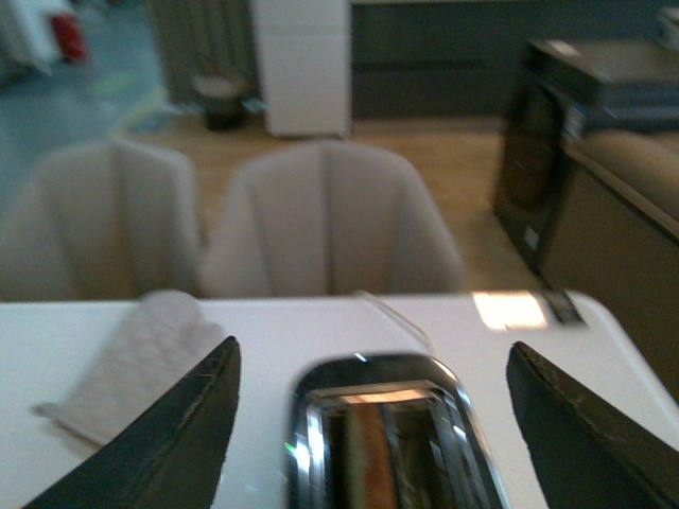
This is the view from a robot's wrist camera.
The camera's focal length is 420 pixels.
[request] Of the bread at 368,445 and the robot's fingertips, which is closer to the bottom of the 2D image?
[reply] the bread at 368,445
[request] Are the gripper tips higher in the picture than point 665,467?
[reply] yes
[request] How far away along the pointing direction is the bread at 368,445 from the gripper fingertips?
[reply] about 13.4 centimetres
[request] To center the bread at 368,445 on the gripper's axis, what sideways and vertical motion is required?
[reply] 1.4 centimetres to the right and 21.9 centimetres down
